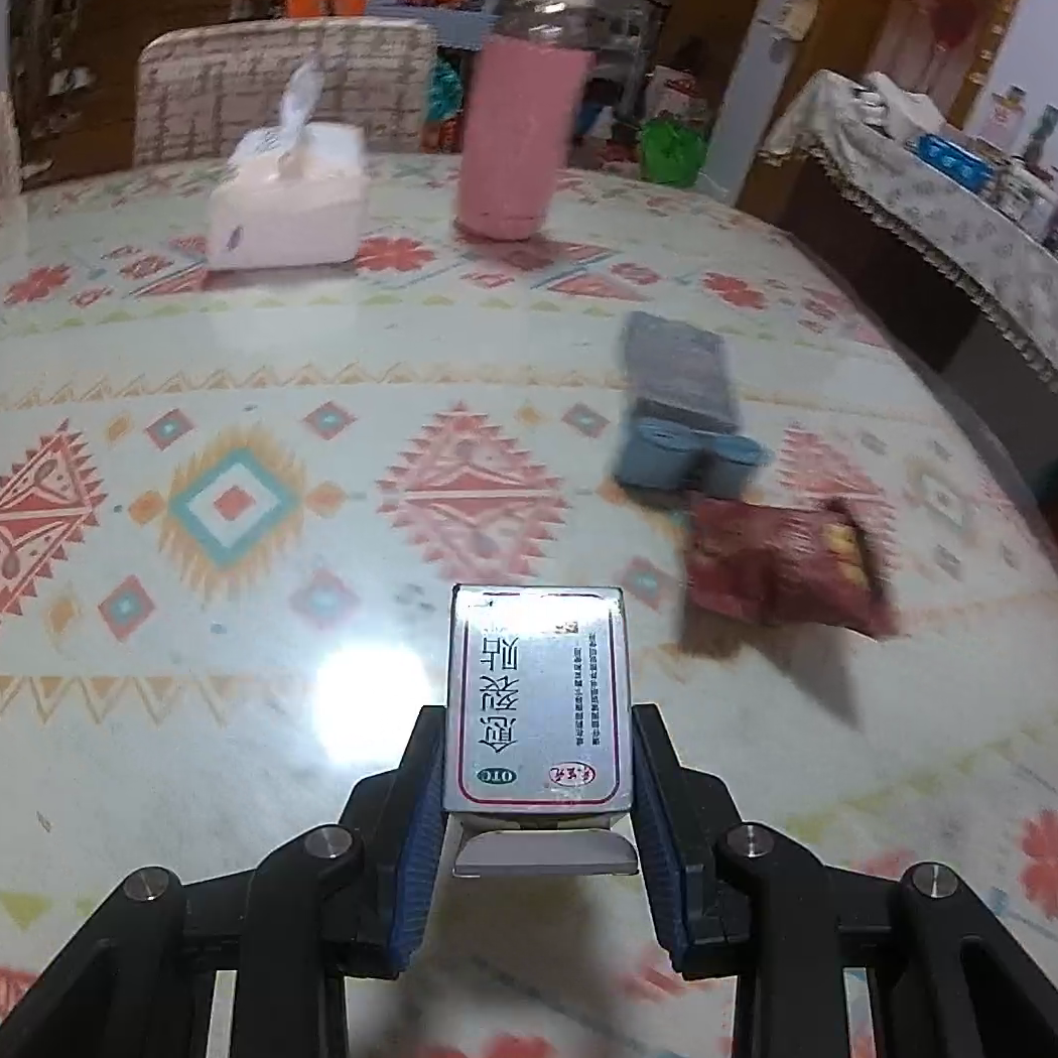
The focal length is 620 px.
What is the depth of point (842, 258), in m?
1.27
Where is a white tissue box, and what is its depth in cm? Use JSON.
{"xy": [289, 208], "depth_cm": 28.6}
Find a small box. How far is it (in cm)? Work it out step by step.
Location: (541, 745)
Edge pixels: (448, 703), (629, 705)
Span in pixels = sqrt((629 - 448)**2 + (705 - 703)**2) = 181 px
Actual span ~ 3.3 cm
Distance from the camera = focal length * actual span / span in pixels = 620 * 3.3 / 181 = 11.3 cm
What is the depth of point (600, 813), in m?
0.10
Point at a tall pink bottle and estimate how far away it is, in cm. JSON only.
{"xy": [535, 62], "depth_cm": 28.3}
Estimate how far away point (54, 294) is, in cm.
27.3
